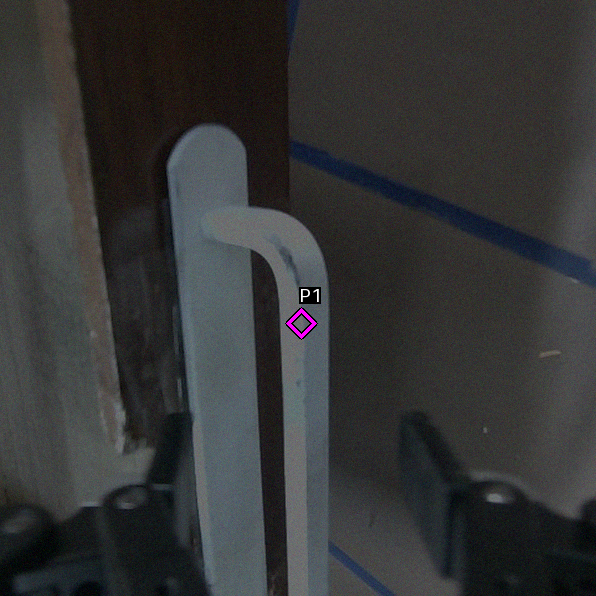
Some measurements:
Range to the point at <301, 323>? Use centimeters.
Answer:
14.7 centimetres
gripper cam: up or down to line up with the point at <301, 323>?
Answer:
up
